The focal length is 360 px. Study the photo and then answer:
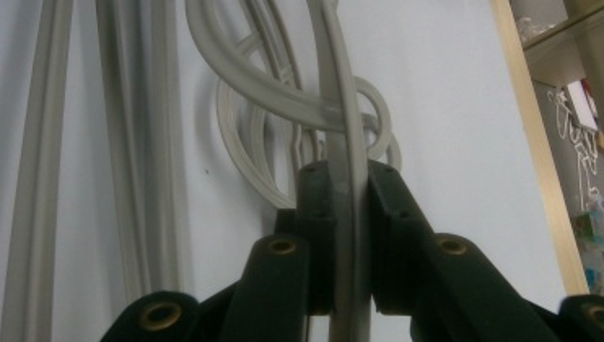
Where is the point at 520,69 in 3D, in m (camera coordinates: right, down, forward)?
(0.300, -0.140, 0.473)

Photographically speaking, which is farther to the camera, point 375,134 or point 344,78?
point 375,134

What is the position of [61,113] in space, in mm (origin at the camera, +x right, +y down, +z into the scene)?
(-124, -30, 184)

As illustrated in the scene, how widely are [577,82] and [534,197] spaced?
215.7 cm

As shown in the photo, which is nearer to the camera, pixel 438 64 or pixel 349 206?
pixel 349 206

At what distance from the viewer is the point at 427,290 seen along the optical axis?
0.216 feet

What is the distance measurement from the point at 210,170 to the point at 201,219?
1.18 inches

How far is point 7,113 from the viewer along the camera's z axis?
0.572ft

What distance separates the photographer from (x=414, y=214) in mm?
76

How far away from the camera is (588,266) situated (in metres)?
1.634

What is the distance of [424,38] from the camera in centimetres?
35.2

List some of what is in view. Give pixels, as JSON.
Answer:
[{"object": "grey hanger", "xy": [342, 134]}]

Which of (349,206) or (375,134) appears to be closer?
(349,206)

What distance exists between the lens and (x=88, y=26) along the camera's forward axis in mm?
202

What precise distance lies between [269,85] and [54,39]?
16.6 centimetres

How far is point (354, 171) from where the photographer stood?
89 millimetres

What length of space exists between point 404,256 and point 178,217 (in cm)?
15.5

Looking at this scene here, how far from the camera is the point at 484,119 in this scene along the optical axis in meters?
0.370
